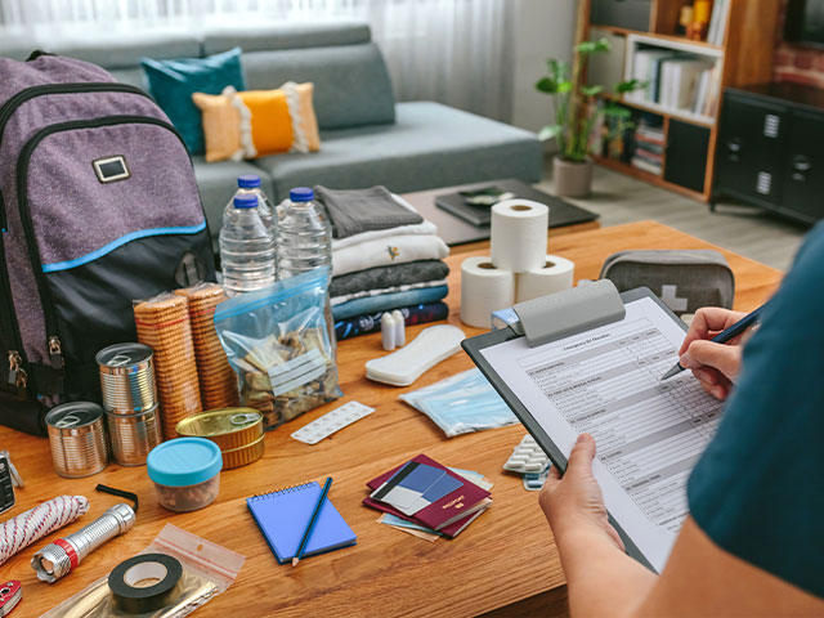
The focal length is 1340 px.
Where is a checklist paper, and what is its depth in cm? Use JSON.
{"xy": [621, 413], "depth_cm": 156.2}
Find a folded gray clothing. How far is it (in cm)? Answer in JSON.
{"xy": [389, 277], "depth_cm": 206.4}
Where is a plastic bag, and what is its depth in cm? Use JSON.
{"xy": [281, 346], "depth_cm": 180.1}
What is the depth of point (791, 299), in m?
1.072
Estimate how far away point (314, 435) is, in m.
1.781
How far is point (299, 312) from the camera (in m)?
1.823
